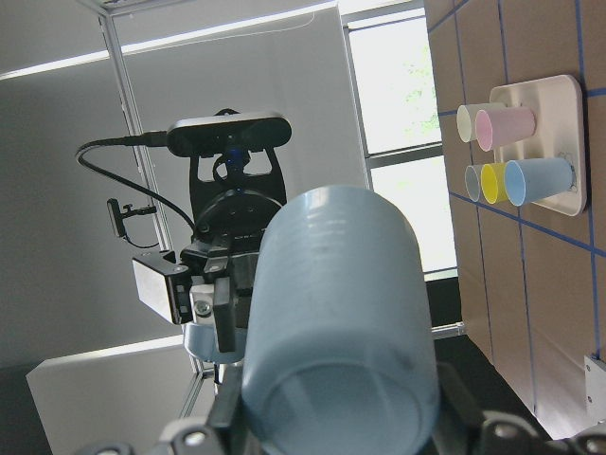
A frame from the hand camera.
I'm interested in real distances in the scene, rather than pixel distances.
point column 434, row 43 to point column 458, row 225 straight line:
543 millimetres
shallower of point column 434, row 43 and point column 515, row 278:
Point column 515, row 278
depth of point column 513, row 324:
1071 millimetres
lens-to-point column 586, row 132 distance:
645 millimetres
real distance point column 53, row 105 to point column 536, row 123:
2457 millimetres
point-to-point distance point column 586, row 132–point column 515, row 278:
452 millimetres
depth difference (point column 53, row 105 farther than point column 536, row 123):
1606 millimetres
